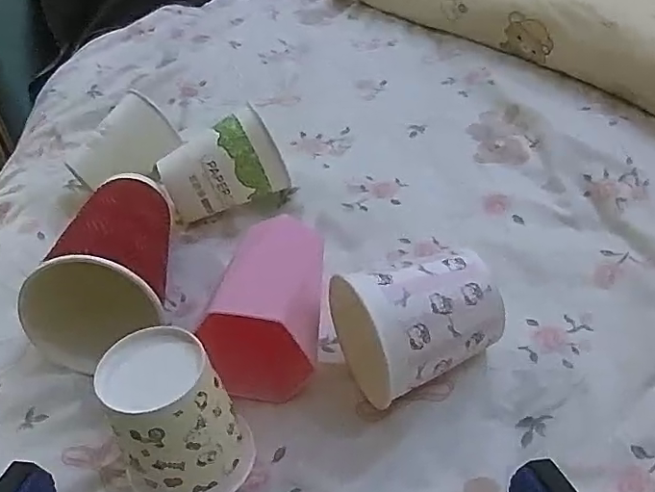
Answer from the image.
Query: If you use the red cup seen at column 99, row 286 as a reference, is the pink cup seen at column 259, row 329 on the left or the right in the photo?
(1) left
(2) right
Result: (2)
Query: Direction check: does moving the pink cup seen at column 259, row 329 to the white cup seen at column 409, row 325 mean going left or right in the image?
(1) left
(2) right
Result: (2)
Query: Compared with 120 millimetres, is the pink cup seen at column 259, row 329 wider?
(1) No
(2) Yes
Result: (1)
